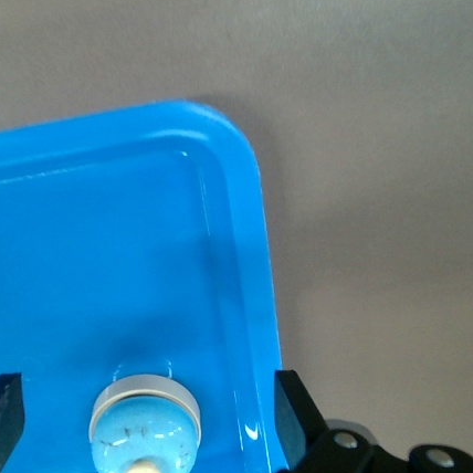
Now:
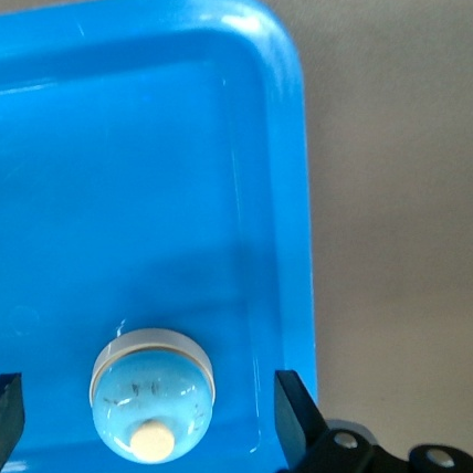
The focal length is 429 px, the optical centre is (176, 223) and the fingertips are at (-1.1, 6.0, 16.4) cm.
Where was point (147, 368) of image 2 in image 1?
[138, 413]
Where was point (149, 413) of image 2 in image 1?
[140, 453]
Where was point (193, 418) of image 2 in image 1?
[179, 457]
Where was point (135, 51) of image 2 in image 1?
[122, 149]
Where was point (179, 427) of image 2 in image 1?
[166, 465]
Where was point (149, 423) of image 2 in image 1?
[140, 463]
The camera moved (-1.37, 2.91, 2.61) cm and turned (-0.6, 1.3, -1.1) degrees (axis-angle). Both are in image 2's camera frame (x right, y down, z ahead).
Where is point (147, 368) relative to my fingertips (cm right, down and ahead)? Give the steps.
In image 1: (138, 413)
Lens distortion: small
Without the rotation = (138, 413) rotated by (0.6, -1.3, 1.1) degrees = (125, 407)
Disparity in y = 407 - 368 = 39 px
Pixels from centre = 407 - 223 = 184 px
Depth = (focal length * move down - pixels from centre * move ahead) / disparity = (429 * 2.91 - 184 * 2.61) / 39 = (1248.39 - 480.24) / 39 = 768.15 / 39 = 19.7 cm
Right of the camera = (x - centre x) * depth / focal length = (147 - 176) * 19.7 / 429 = -1.3 cm
Down from the camera = (y - centre y) * depth / focal length = (368 - 223) * 19.7 / 429 = 6.7 cm
From the fingertips = (right, down, depth) - fingertips = (-1.3, 6.7, 19.7) - (-1.1, 6.0, 16.4) = (-0.2, 0.7, 3.3) cm
Between the fingers? no
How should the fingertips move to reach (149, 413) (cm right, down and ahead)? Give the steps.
In image 1: (140, 453)
Lens distortion: small
Without the rotation = (140, 453) rotated by (0.6, -1.3, 1.1) degrees = (126, 447)
Disparity in y = 447 - 413 = 34 px
Pixels from centre = 447 - 223 = 224 px
Depth = (focal length * move down - pixels from centre * move ahead) / disparity = (429 * 2.91 - 224 * 2.61) / 34 = (1248.39 - 584.64) / 34 = 663.75 / 34 = 19.5 cm
Right of the camera = (x - centre x) * depth / focal length = (149 - 176) * 19.5 / 429 = -1.2 cm
Down from the camera = (y - centre y) * depth / focal length = (413 - 223) * 19.5 / 429 = 8.6 cm
From the fingertips = (right, down, depth) - fingertips = (-1.2, 8.6, 19.5) - (-1.1, 6.0, 16.4) = (-0.1, 2.6, 3.1) cm
Between the fingers? no
